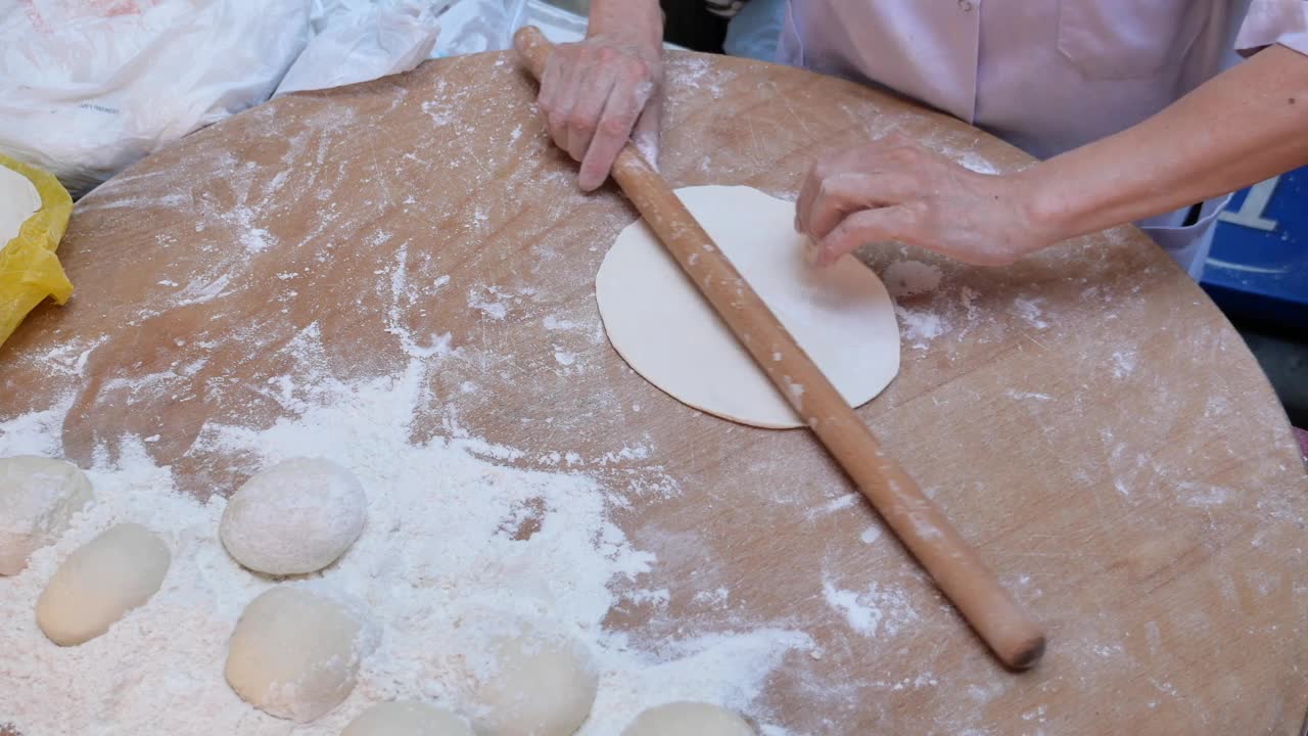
From the viewpoint of this photo, the dough ball at (294,517) is 23.6 in away.
From the lens, the rolled dough at (779,278) is about 28.4 in away.
In this image, the depth of the wooden rolling pin at (822,404) is roughly 25.3 in.
From the image, the width of the dough ball at (294,517) is estimated at 3.0 in.
The width across the rolled dough at (779,278) works out to 7.1 in.
